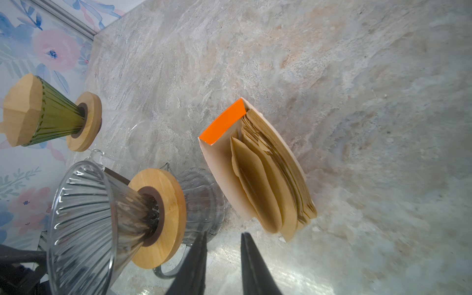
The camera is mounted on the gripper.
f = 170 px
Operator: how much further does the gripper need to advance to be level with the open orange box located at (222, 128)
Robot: 88 millimetres
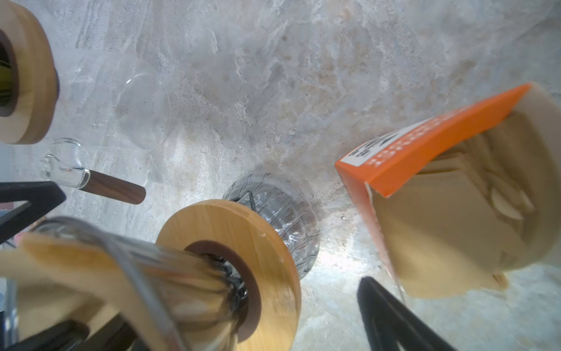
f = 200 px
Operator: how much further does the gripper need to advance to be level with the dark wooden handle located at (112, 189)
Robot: 121 millimetres
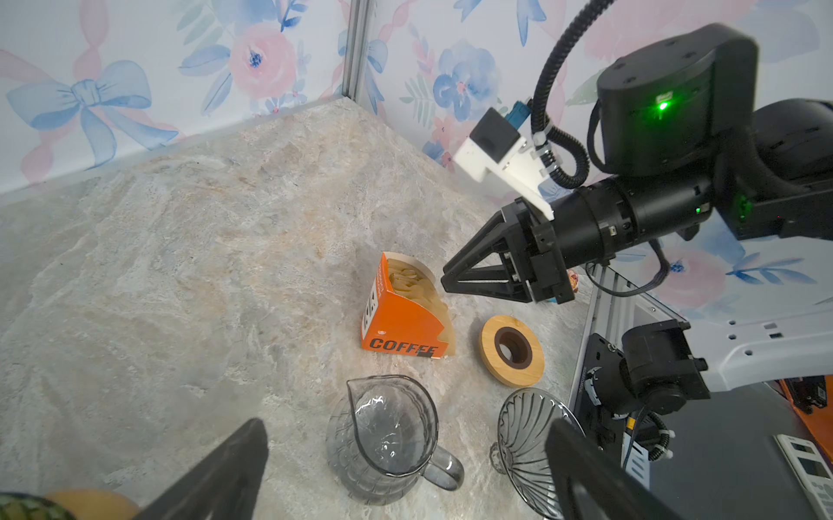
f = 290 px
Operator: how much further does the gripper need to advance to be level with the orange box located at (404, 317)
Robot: 211 millimetres
